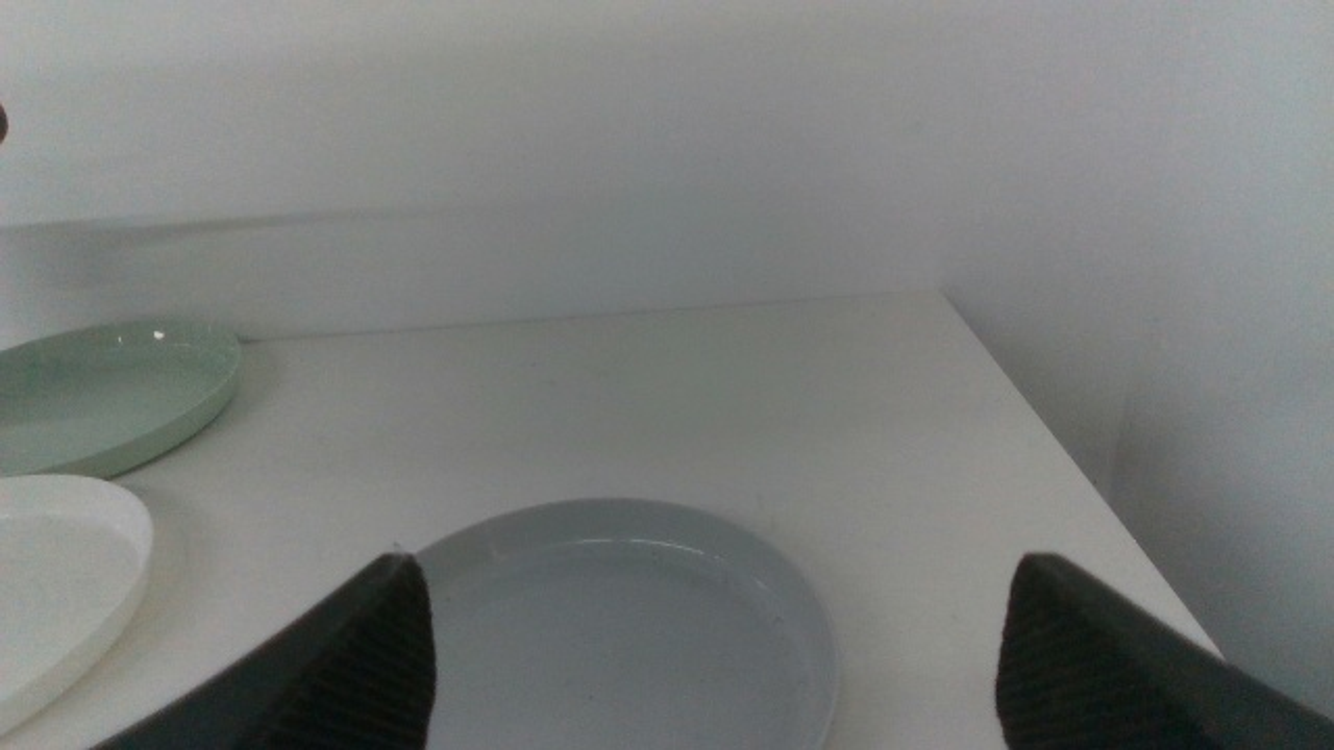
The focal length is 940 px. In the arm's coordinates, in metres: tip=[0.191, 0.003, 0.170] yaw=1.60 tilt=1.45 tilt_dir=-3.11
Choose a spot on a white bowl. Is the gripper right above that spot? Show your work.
White bowl: pixel (51, 573)
Going straight down, the gripper lands: below the picture
Error right in the picture ≈ -0.283 m
Error up in the picture ≈ 0.240 m
Picture right, in the arm's axes = (cos(yaw), sin(yaw)) = (cos(1.60), sin(1.60)) = (-0.029, 1.000)
Picture up, in the arm's axes = (-sin(yaw), cos(yaw)) = (-1.000, -0.029)
Move = error right × picture right + error up × picture up = -0.283 × (-0.029, 1.000) + 0.240 × (-1.000, -0.029) = (-0.232, -0.290) m
Target = tip + move = (0.191, 0.003) + (-0.232, -0.290) = (-0.041, -0.287) m
Length of the move = √((-0.232)² + (-0.290)²) = 0.371 m
Lined up (within 0.02 m)? 0.371 ≥ 0.02, so no
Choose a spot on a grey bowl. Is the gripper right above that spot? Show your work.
Grey bowl: pixel (605, 613)
Going straight down, the gripper lands: below the picture
Error right in the picture ≈ -0.036 m
Error up in the picture ≈ 0.200 m
Picture right, in the arm's axes = (cos(yaw), sin(yaw)) = (cos(1.60), sin(1.60)) = (-0.029, 1.000)
Picture up, in the arm's axes = (-sin(yaw), cos(yaw)) = (-1.000, -0.029)
Move = error right × picture right + error up × picture up = -0.036 × (-0.029, 1.000) + 0.200 × (-1.000, -0.029) = (-0.199, -0.042) m
Target = tip + move = (0.191, 0.003) + (-0.199, -0.042) = (-0.008, -0.039) m
Length of the move = √((-0.199)² + (-0.042)²) = 0.203 m
Lined up (within 0.02 m)? 0.203 ≥ 0.02, so no
